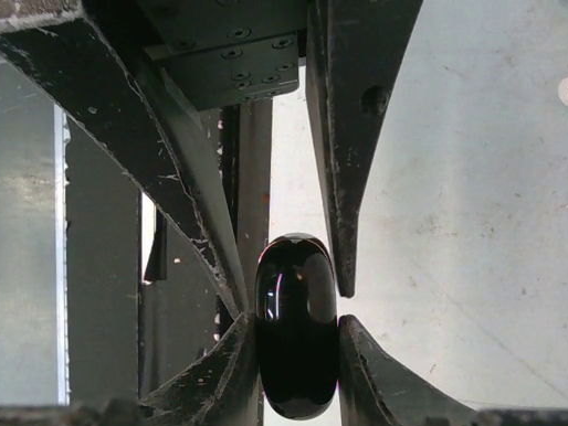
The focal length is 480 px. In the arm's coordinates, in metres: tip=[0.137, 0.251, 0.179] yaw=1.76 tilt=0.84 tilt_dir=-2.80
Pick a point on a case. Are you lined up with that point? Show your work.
Case: pixel (297, 332)
Spot straight below the gripper: (298, 322)
Gap right in the image ≈ 0.003 m
Gap up in the image ≈ 0.000 m
Image right, in the arm's axes = (cos(yaw), sin(yaw)) = (cos(1.76), sin(1.76)) = (-0.188, 0.982)
Image up, in the arm's axes = (-sin(yaw), cos(yaw)) = (-0.982, -0.188)
Move = gap right · image right + gap up · image up = 0.003 · (-0.188, 0.982) + 0.000 · (-0.982, -0.188) = (-0.001, 0.003) m
Goal = tip + move = (0.137, 0.251) + (-0.001, 0.003) = (0.136, 0.254) m
Length of the move = √((-0.001)² + 0.003²) = 0.003 m
Lined up (within 0.02 m)? 0.003 < 0.02, so yes
